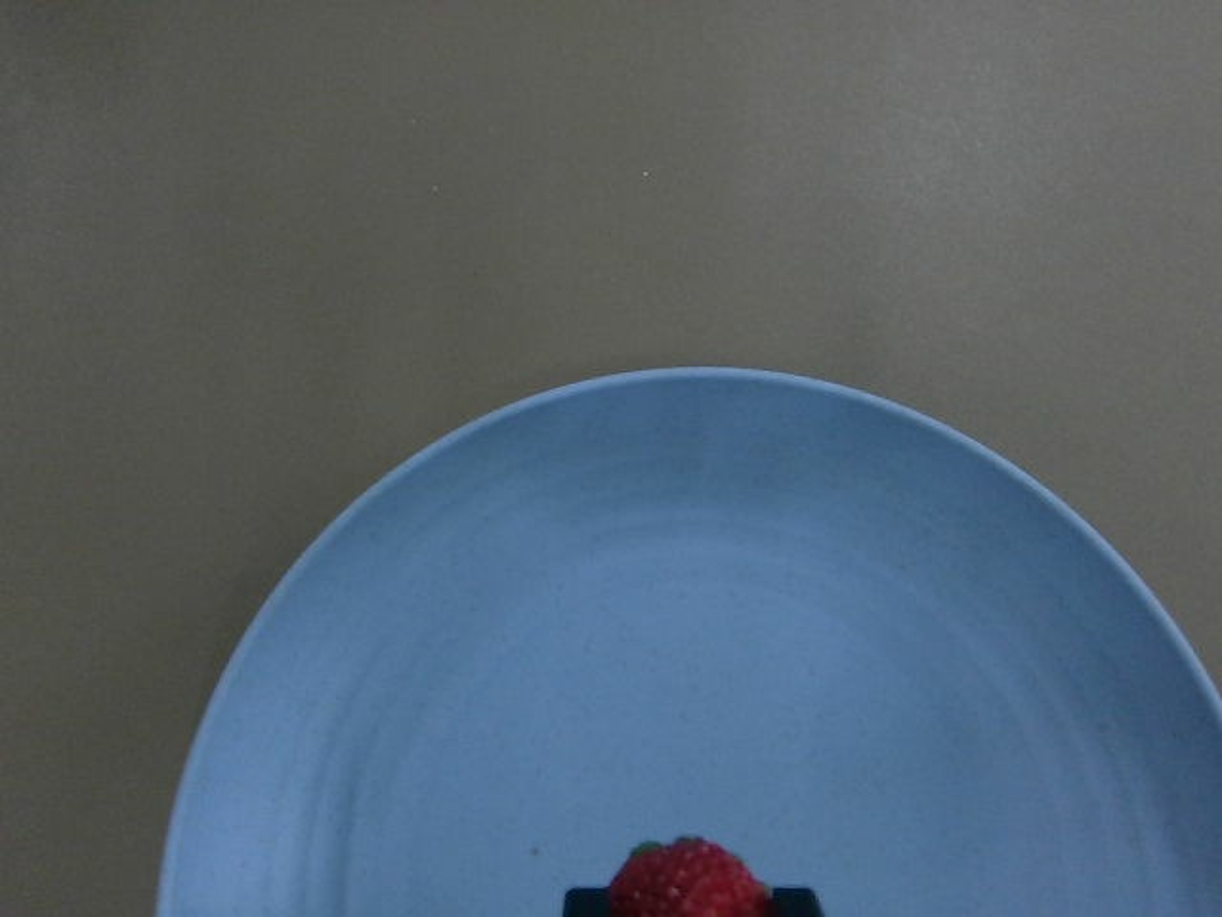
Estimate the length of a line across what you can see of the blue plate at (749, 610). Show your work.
Actual size ≈ 19.8 cm
Edge pixels: (243, 642), (1184, 642)
Apparent size = 1184 - 243 = 941 px
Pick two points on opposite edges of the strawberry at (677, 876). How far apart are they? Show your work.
Actual size ≈ 2.1 cm
Edge pixels: (615, 876), (753, 876)
Apparent size = 753 - 615 = 138 px
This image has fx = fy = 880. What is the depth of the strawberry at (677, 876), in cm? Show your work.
Distance = focal length × actual size / apparent size = 880 × 2.1 / 138 = 13.4 cm
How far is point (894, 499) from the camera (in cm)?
20.7
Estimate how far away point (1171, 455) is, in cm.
22.0
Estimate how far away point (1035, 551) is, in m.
0.20
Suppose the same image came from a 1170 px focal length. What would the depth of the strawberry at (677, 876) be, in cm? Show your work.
Distance = focal length × actual size / apparent size = 1170 × 2.1 / 138 = 17.8 cm
